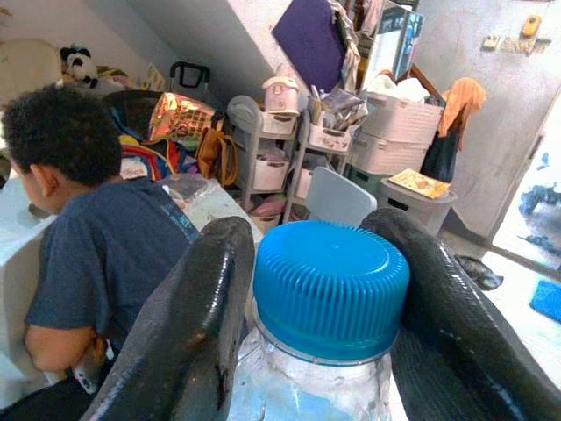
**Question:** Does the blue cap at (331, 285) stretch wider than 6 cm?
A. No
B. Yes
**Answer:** A

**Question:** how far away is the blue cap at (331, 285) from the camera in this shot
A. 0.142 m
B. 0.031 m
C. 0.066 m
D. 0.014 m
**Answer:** C

